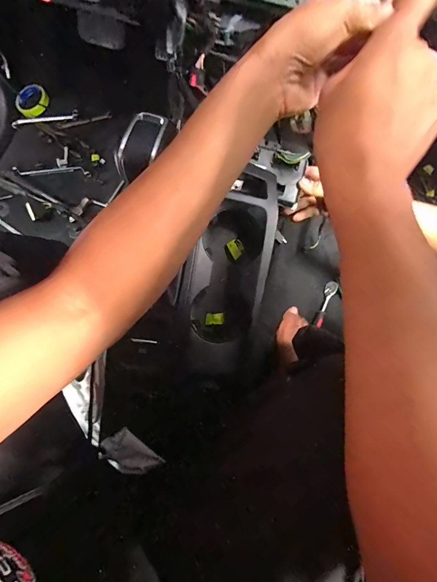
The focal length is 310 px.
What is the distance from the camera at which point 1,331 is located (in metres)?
0.209

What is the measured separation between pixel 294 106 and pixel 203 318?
33.2 cm

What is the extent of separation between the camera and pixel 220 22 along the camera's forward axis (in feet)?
1.252

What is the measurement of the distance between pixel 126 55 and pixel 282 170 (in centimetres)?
63.9

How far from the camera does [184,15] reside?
37.5 cm

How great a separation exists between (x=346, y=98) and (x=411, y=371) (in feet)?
0.589

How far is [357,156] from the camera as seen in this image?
0.206 meters

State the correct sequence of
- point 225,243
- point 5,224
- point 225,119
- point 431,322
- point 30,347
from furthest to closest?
point 5,224, point 225,243, point 225,119, point 30,347, point 431,322

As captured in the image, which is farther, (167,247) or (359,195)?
(167,247)

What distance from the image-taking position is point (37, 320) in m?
0.226

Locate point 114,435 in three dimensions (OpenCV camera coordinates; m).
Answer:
(-0.141, 0.197, 0.424)

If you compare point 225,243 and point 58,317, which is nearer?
point 58,317

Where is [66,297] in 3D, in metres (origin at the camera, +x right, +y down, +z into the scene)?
(-0.117, 0.005, 0.241)

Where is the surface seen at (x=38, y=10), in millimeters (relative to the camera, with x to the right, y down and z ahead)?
(-417, -650, 721)

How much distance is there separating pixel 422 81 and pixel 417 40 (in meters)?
0.023

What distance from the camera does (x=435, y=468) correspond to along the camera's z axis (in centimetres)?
14.0

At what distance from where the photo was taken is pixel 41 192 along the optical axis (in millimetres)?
886

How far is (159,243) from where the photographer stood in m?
0.267

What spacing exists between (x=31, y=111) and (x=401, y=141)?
1.076 m

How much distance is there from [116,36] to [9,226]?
1.854 feet

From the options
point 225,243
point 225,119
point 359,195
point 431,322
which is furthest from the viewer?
point 225,243

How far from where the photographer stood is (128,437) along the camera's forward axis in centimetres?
42.8

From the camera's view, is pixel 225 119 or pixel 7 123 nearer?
pixel 225 119
